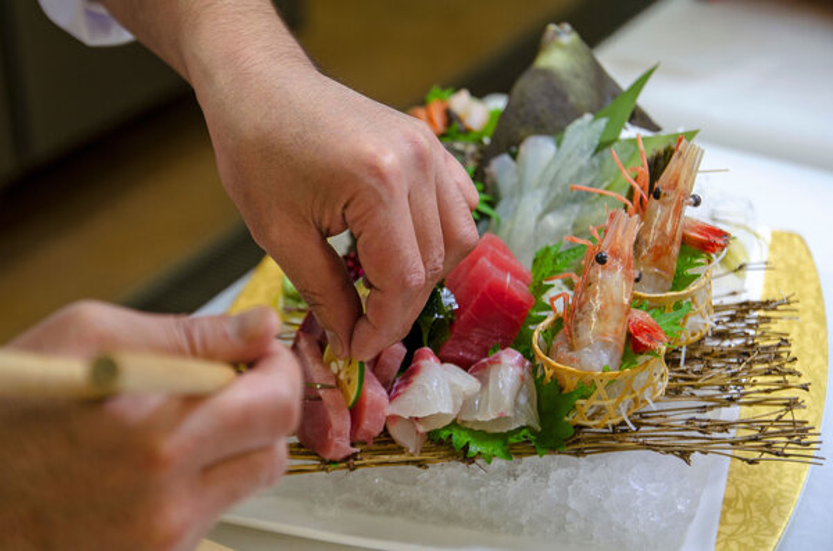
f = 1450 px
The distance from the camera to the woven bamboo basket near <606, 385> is 64.9cm.
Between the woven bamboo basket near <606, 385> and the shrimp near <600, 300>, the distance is 4.1cm.
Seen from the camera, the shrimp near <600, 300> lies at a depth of 66.5cm.
